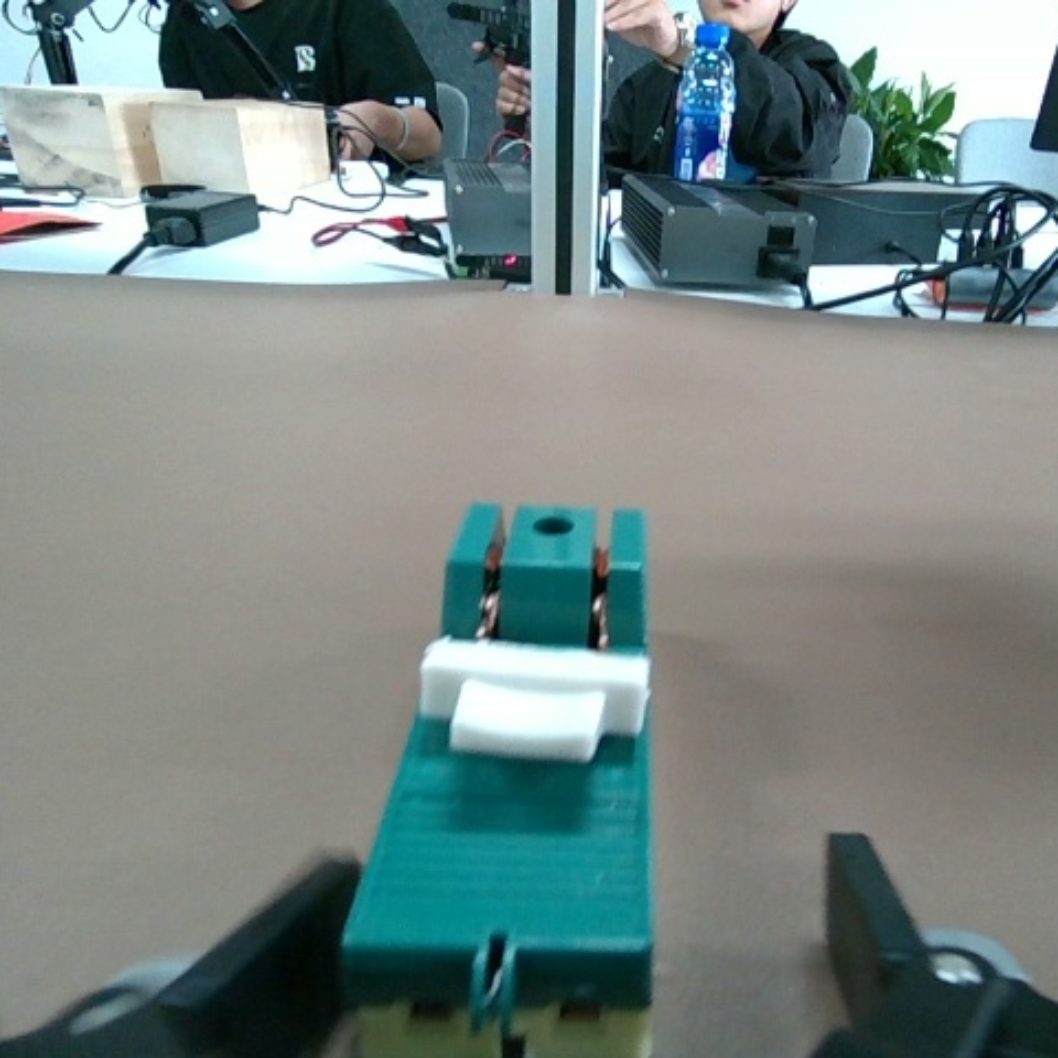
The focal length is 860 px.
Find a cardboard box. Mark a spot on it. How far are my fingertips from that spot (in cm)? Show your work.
Where the fingertips would meet: at (596, 861), depth ≈ 16.4 cm
Cardboard box: at (258, 148), depth ≈ 88.0 cm
Ahead = object depth - fingertip depth = 88.0 - 16.4 = 71.6 cm
Right of the fingertips ≈ -39.6 cm
Down from the fingertips ≈ -46.7 cm
Total distance = sqrt(ahead^2 + right^2 + down^2) = sqrt(71.6^2 + (-39.6)^2 + (-46.7)^2) = 94.2 cm
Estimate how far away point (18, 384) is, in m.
0.369
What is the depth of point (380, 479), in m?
0.307
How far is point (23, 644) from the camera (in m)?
0.211
